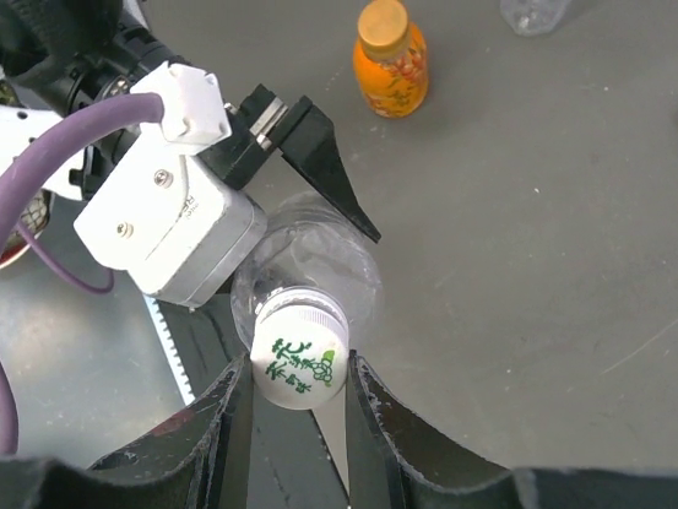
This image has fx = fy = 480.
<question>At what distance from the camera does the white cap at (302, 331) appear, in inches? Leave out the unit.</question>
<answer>5.3</answer>
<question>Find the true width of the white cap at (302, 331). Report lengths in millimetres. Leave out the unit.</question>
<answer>28</answer>
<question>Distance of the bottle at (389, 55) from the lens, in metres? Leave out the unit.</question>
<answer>0.377</answer>
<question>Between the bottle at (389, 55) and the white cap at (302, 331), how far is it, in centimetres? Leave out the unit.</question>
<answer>32.1</answer>
